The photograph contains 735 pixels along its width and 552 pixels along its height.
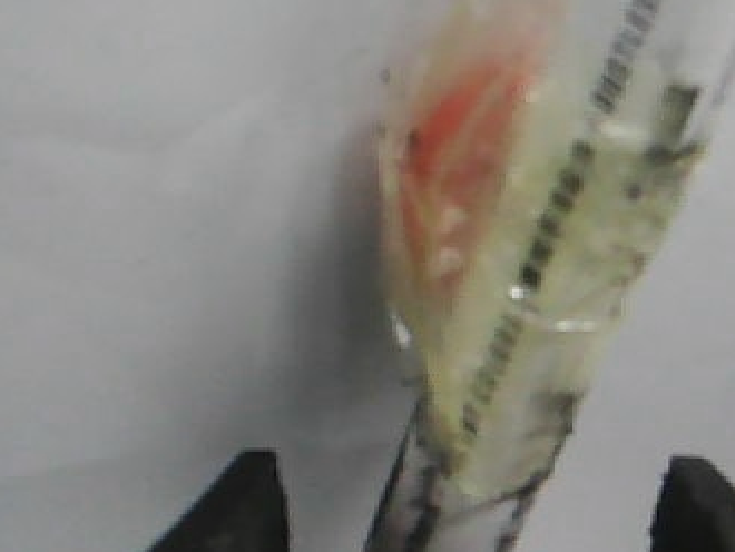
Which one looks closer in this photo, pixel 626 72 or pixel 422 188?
pixel 626 72

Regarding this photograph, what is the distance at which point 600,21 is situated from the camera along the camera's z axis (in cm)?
8.5

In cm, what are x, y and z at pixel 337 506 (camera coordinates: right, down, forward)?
(-0.4, 2.9, 14.0)

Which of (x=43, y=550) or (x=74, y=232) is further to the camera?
(x=43, y=550)

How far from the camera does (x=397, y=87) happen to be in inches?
4.19

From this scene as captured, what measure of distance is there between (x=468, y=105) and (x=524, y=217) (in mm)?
15

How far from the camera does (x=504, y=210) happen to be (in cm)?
9.5

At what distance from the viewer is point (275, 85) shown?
0.339ft

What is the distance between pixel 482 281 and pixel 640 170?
0.018m

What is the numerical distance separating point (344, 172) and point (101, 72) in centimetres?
2.5

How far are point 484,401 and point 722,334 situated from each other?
50 mm

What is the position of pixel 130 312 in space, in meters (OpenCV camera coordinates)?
(-0.024, 0.004, 0.115)

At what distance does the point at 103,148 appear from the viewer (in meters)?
0.103

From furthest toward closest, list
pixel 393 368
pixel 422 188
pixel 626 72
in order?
pixel 393 368 > pixel 422 188 > pixel 626 72

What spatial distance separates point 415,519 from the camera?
11.2cm

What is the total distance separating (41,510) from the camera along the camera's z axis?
129 millimetres

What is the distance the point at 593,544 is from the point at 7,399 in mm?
83

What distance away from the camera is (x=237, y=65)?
0.101 metres

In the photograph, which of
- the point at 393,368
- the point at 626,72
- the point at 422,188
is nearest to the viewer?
the point at 626,72

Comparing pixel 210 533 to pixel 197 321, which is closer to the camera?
pixel 210 533

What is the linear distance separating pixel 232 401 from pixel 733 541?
0.057 m

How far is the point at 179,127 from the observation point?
10.4 cm

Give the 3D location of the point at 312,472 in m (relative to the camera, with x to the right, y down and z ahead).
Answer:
(-0.006, 0.024, 0.135)
